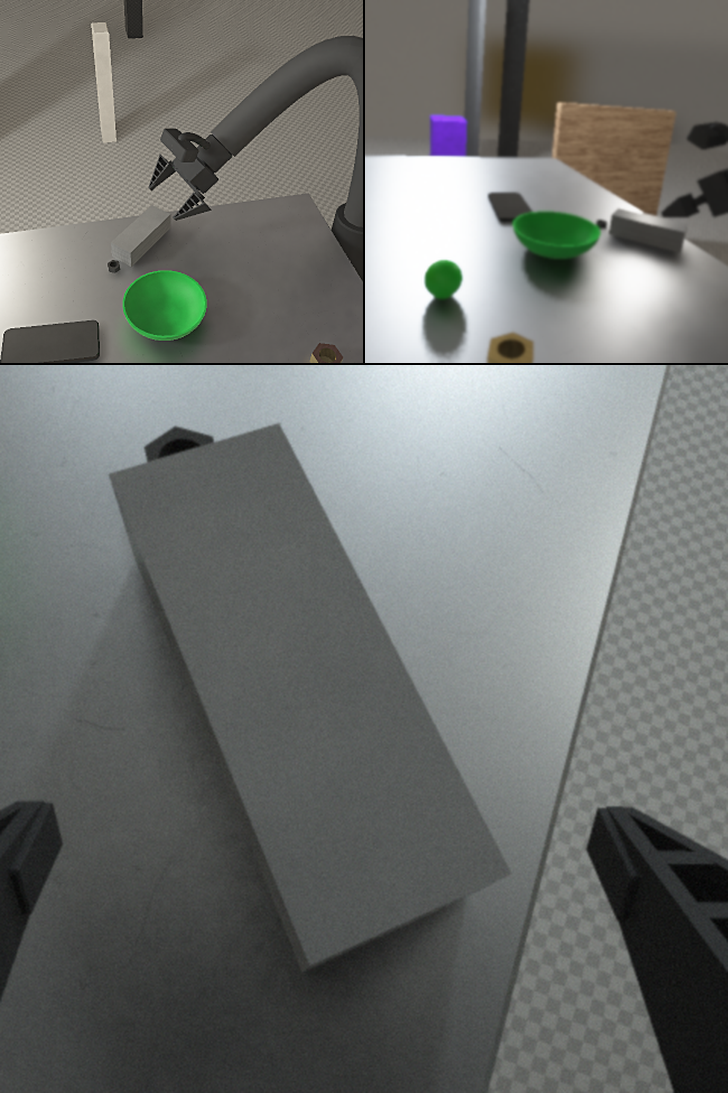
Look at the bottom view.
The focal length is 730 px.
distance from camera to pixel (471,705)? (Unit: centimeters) It's roughly 19.3 centimeters from the lens.
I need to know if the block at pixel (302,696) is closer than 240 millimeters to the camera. Yep.
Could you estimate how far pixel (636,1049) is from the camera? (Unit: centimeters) 82.8 centimeters from the camera.
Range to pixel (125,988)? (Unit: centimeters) It's roughly 15.8 centimeters from the lens.
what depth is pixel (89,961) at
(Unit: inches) It's roughly 6.3 inches from the lens.
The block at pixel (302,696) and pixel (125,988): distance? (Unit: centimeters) About 7.6 centimeters apart.
